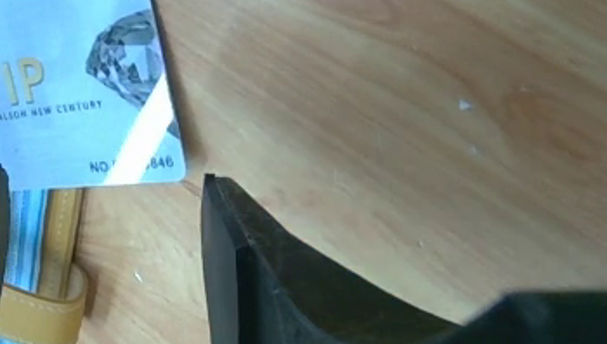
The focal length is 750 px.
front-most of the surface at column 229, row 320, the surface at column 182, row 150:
surface at column 229, row 320
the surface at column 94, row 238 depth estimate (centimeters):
21.2
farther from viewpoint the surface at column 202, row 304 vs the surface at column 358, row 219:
surface at column 202, row 304
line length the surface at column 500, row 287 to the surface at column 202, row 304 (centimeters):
7.8
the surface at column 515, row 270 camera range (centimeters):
15.8
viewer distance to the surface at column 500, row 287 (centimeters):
16.1
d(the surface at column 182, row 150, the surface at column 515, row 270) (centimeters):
7.5
